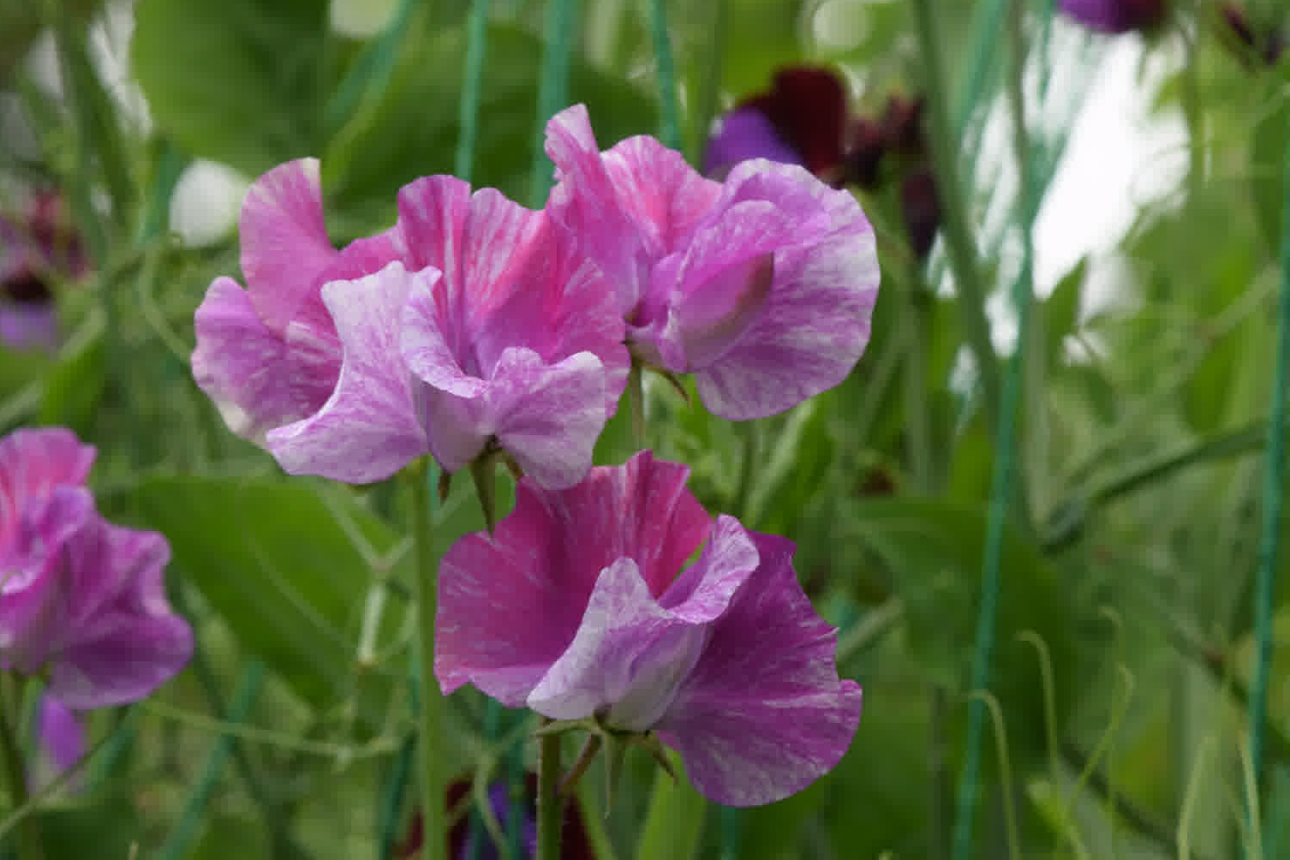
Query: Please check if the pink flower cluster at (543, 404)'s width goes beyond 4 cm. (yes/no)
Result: yes
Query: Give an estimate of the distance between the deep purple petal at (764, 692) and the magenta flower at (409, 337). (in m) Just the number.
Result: 0.054
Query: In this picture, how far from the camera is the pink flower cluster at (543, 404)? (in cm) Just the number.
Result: 34.8
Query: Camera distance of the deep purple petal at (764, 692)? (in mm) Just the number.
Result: 363
